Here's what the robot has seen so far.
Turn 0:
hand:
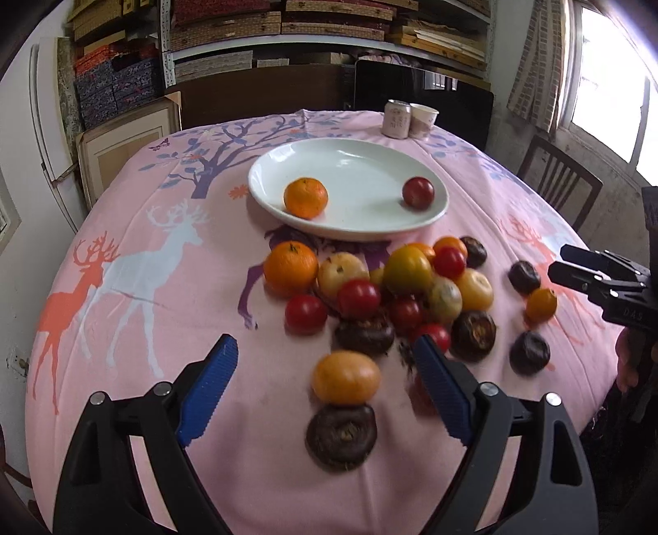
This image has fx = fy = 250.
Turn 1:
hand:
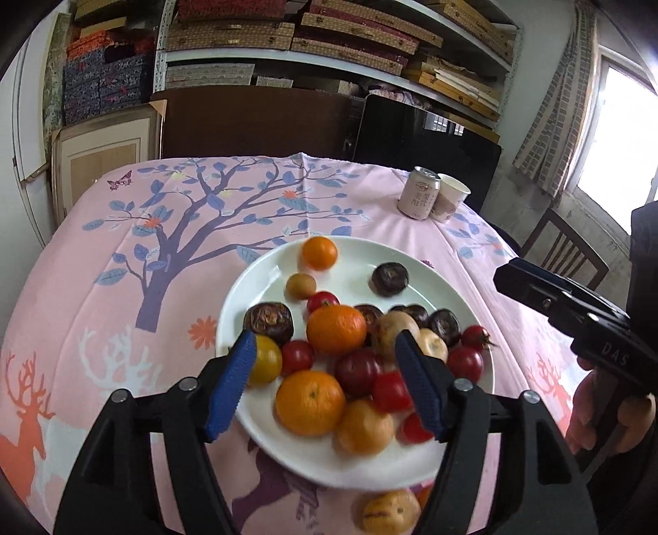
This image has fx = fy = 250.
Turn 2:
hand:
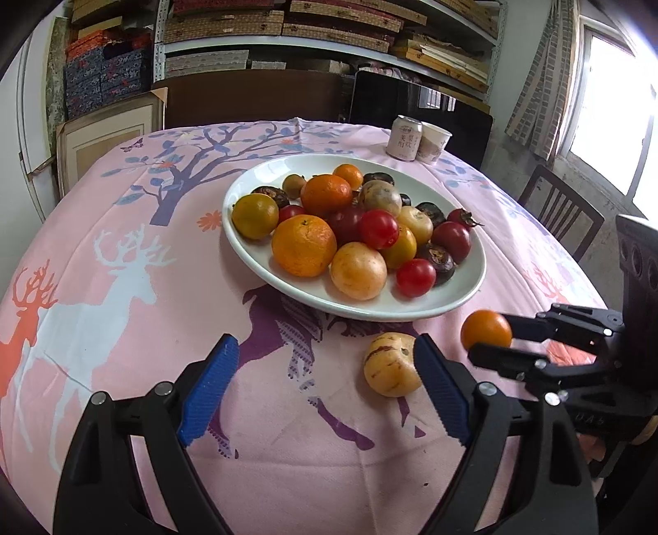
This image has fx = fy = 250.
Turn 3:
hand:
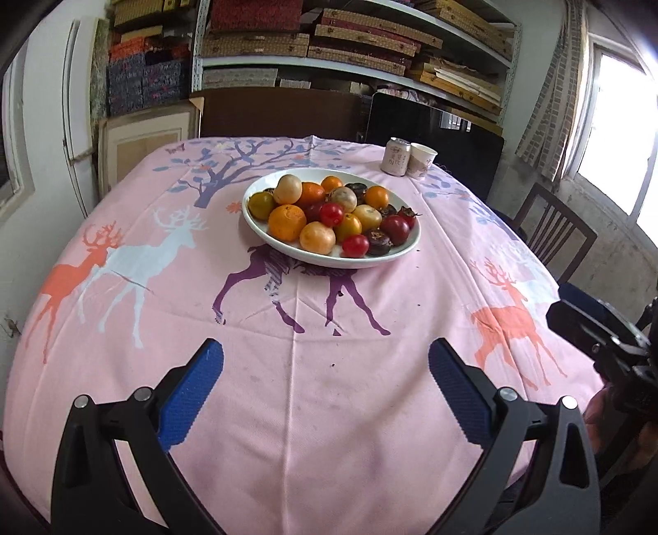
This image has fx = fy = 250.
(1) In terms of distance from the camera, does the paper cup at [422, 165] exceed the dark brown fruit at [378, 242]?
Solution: Yes
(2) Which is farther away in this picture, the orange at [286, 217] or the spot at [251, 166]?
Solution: The farther one is the spot at [251, 166].
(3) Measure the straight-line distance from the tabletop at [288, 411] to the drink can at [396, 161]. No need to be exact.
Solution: My estimate is 58 cm.
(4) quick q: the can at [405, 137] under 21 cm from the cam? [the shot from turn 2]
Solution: No
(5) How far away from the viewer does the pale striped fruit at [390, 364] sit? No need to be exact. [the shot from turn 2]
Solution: 13 cm from the camera.
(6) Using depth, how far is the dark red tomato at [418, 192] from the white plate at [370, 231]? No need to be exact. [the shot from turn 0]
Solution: My estimate is 11 cm.
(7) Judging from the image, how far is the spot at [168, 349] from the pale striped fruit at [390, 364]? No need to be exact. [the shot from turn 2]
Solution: Looks like 14 cm.
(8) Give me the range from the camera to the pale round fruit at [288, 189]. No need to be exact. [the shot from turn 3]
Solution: Around 30 cm.
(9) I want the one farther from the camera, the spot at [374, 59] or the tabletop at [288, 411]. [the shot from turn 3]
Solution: The more distant is the spot at [374, 59].
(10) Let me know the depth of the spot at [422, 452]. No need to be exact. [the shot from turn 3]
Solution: 15 cm, roughly.
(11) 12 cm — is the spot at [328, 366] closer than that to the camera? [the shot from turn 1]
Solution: No
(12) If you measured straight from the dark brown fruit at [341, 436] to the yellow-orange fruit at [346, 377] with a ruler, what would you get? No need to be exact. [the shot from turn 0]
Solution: Roughly 4 cm in a straight line.
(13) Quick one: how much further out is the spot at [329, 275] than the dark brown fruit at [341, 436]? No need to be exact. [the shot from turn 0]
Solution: By about 8 cm.
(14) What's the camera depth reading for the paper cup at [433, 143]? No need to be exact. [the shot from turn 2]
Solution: Maybe 45 cm.
